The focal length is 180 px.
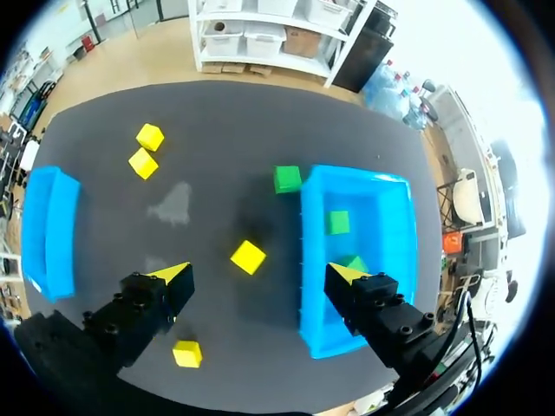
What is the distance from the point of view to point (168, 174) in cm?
24.3

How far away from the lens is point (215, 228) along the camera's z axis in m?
0.23

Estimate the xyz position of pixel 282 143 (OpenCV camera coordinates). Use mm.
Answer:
(26, -93, 279)

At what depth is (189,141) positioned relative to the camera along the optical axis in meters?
0.26

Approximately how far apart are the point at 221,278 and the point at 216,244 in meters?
0.05

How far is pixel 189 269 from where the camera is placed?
0.10 metres

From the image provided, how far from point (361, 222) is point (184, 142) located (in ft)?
1.00

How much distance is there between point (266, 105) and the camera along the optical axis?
11.57 inches

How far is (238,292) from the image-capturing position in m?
0.22

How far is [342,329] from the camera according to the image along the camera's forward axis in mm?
214

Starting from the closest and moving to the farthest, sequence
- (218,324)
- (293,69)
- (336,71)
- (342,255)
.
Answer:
(218,324) → (342,255) → (336,71) → (293,69)

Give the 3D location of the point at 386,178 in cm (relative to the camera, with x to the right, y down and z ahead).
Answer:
(16.2, -3.1, 20.8)

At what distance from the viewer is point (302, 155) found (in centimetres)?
27.8

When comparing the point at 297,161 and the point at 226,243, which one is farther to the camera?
the point at 297,161

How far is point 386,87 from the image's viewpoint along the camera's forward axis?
101.2 centimetres

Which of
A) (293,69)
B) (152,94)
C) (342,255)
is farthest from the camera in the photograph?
(293,69)

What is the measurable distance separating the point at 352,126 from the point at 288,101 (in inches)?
5.30

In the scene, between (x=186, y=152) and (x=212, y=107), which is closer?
(x=186, y=152)

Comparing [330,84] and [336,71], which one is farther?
[330,84]

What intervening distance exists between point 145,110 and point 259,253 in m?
0.33

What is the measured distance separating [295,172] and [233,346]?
26.1 centimetres

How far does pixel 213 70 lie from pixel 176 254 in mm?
1530

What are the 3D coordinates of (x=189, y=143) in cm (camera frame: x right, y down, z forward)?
(-11.9, -9.2, 25.9)
